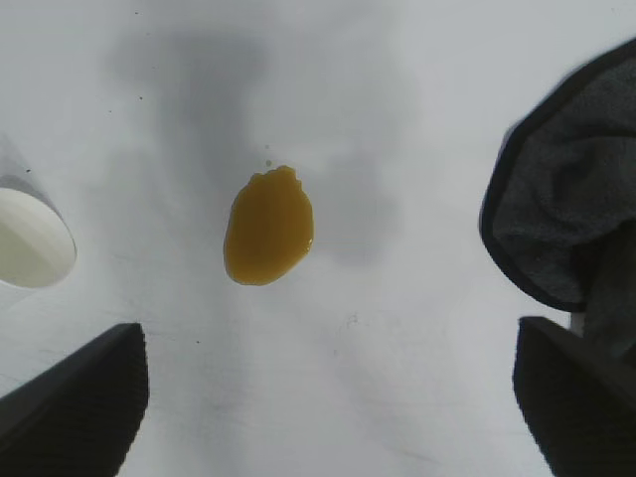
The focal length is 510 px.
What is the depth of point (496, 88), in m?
0.270
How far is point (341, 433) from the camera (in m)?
0.301
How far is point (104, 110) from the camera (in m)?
0.345
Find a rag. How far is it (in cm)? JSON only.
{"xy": [570, 208], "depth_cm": 24.1}
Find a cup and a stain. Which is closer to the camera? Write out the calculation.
Cup: at (31, 238), depth ≈ 35.1 cm
Stain: at (267, 226), depth ≈ 29.9 cm
Comparison: 29.9 < 35.1
Answer: stain
